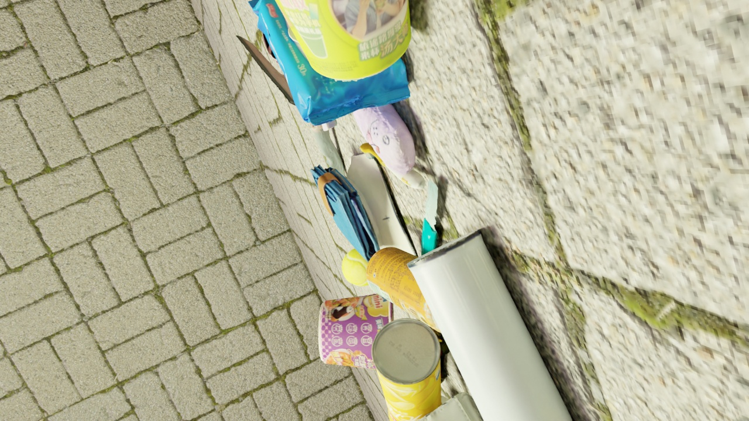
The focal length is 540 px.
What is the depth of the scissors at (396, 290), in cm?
74.3
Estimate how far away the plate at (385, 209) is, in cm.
72.5
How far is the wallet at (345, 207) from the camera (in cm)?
69.7
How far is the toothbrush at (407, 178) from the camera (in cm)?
57.1
